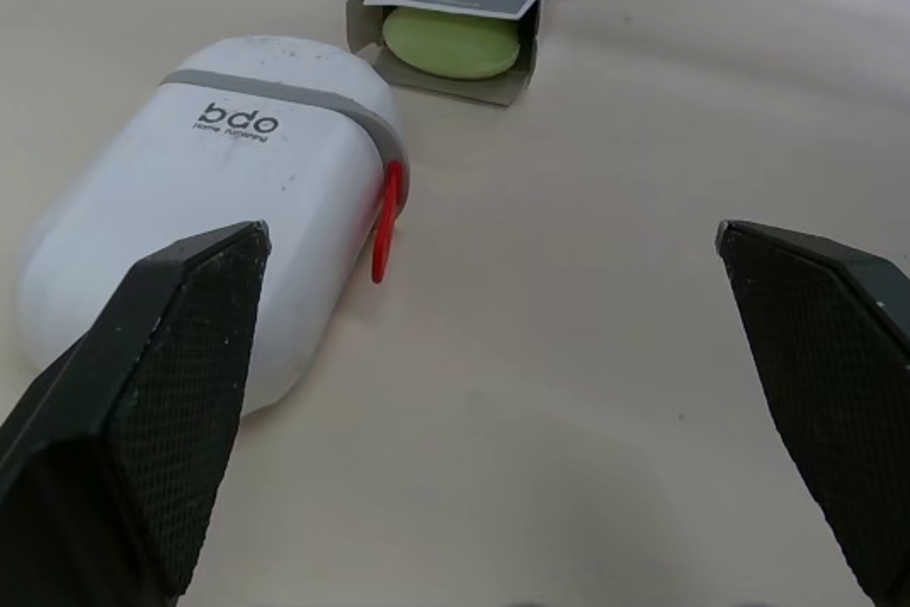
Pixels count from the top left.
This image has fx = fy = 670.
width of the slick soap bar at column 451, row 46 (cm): 2.3
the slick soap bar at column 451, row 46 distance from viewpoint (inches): 9.6
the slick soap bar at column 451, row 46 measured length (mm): 50
